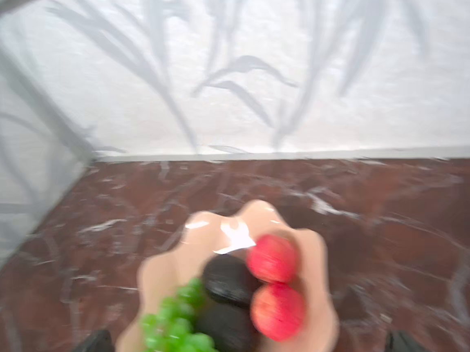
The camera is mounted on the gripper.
<question>how far is the red apple near [277, 302] off the gripper centerline, left or right?
[A] 31 mm left
[B] 31 mm right</question>
<answer>B</answer>
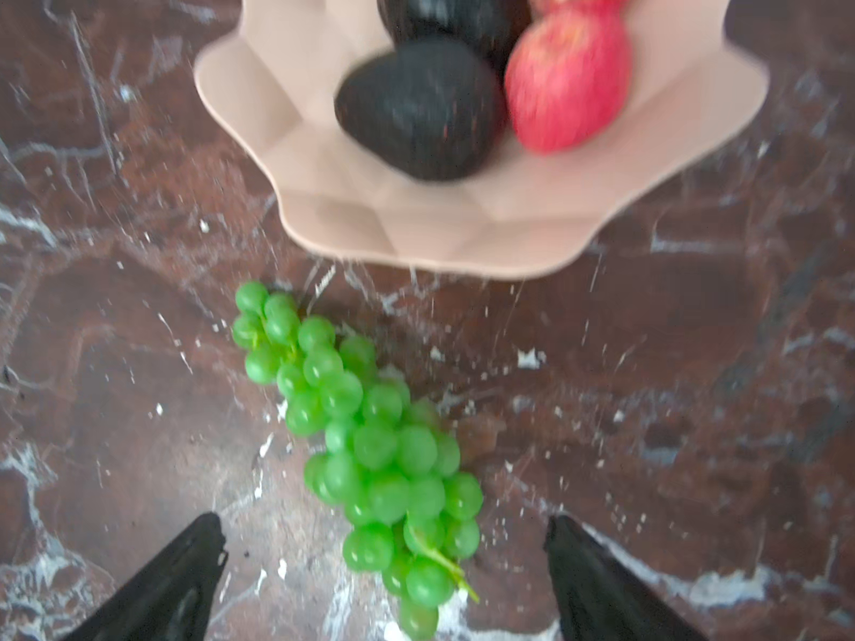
<question>how far is the red apple near [569, 68] off the gripper centerline, left or right?
[A] 83 mm right
[B] 83 mm left</question>
<answer>A</answer>
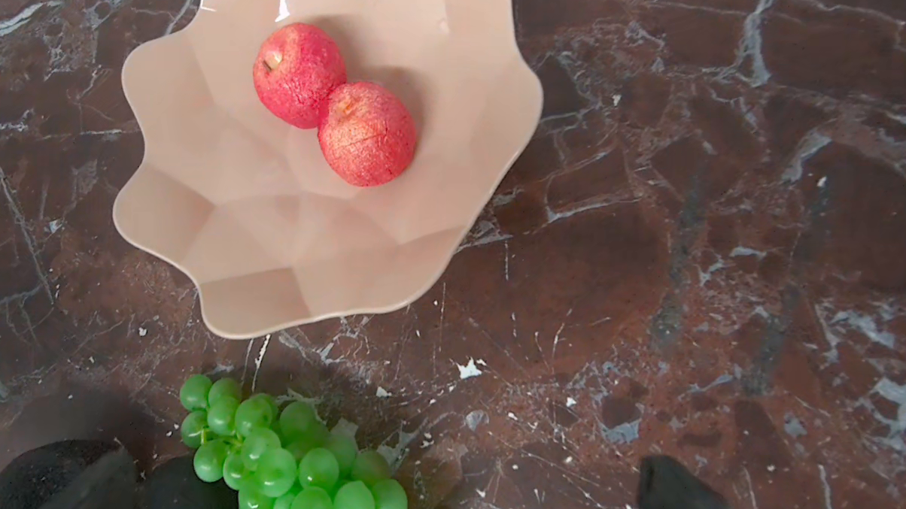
<question>how far is the red apple near [365, 129] off the gripper centerline, left or right (millimeters)? Roughly is fine.</question>
<answer>12 mm left</answer>
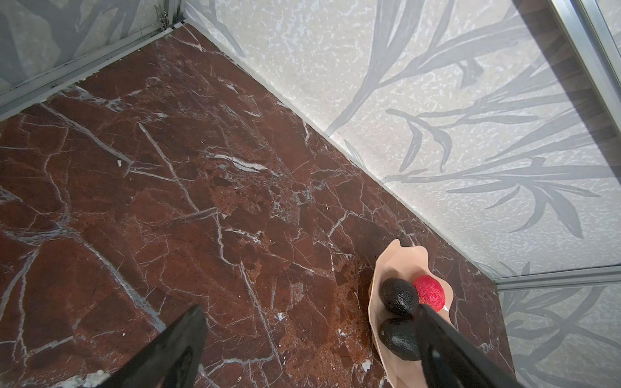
<question>how far is the dark avocado near [397, 336] off the gripper centerline, left or right?
[A] 145 mm right
[B] 145 mm left</question>
<answer>A</answer>
